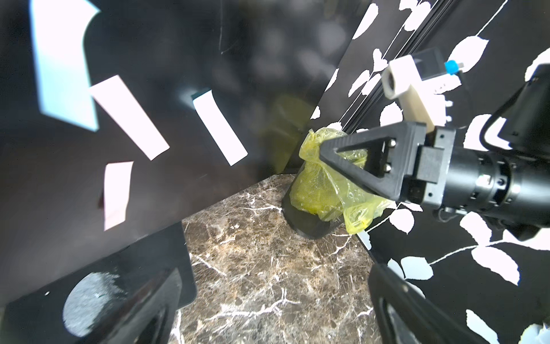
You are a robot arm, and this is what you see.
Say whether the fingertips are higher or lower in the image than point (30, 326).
Higher
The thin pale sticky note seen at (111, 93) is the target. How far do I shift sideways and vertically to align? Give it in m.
0.113 meters to the left, 0.070 meters up
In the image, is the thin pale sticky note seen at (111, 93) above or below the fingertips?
Above
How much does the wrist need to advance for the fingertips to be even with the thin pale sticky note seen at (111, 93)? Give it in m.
Approx. 0.081 meters
